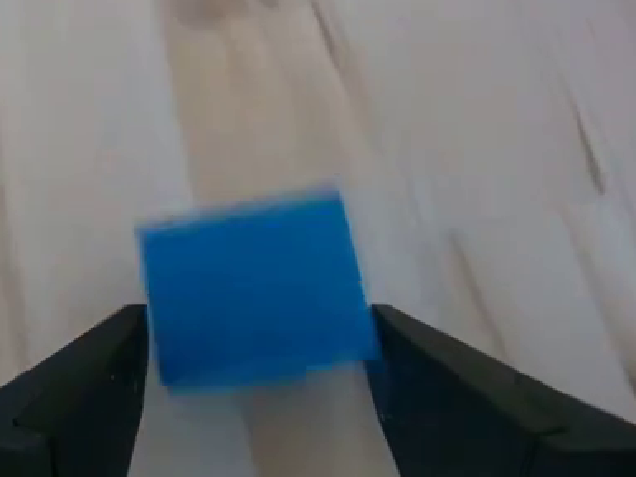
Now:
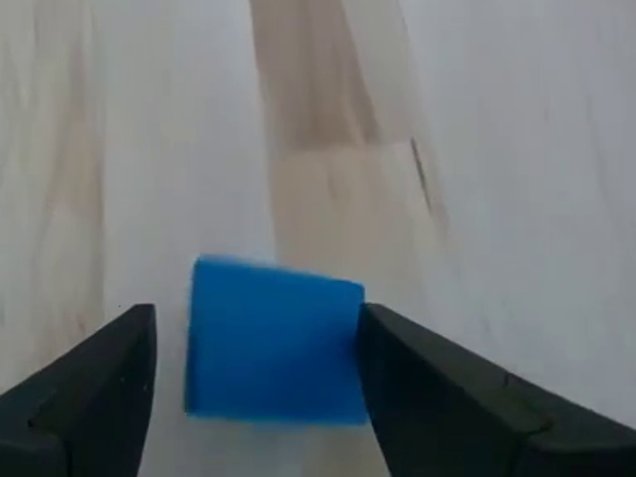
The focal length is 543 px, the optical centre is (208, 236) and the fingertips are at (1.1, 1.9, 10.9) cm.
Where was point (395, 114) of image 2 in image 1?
out of view
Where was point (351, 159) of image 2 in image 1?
[249, 30]
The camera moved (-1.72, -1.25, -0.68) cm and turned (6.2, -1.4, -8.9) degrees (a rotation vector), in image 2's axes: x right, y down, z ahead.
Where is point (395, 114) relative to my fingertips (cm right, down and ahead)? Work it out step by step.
Match in image 1: out of view, so can't triangulate
Estimated depth ≈ 14.3 cm
Right of the camera = (x - centre x) · depth / focal length = (395 - 208) · 14.3 / 543 = 4.9 cm
Down from the camera = (y - centre y) · depth / focal length = (114 - 236) · 14.3 / 543 = -3.2 cm
From the fingertips = (right, down, depth) - fingertips = (4.9, -3.2, 14.3) - (1.1, 1.9, 10.9) = (3.8, -5.1, 3.4) cm
Would the fingertips close on that exact spot? no
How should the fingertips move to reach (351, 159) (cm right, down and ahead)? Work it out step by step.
Match in image 1: (249, 30)
Lens distortion: small
Without the rotation = (249, 30) rotated by (-6.2, 1.4, 8.9) degrees = (287, 104)
Shift in x = 287 - 351 = -64 px
Pixels from centre = 287 - 208 = 79 px
Depth = (focal length · move right - pixels from centre · move ahead) / shift = (543 · (-1.72) - 79 · (-0.68)) / (-64) = (-933.96 - (-53.72)) / (-64) = -880.24 / (-64) = 13.8 cm
Right of the camera = (x - centre x) · depth / focal length = (351 - 208) · 13.8 / 543 = 3.6 cm
Down from the camera = (y - centre y) · depth / focal length = (159 - 236) · 13.8 / 543 = -2.0 cm
From the fingertips = (right, down, depth) - fingertips = (3.6, -2.0, 13.8) - (1.1, 1.9, 10.9) = (2.5, -3.9, 2.9) cm
Would the fingertips close on that exact spot? no
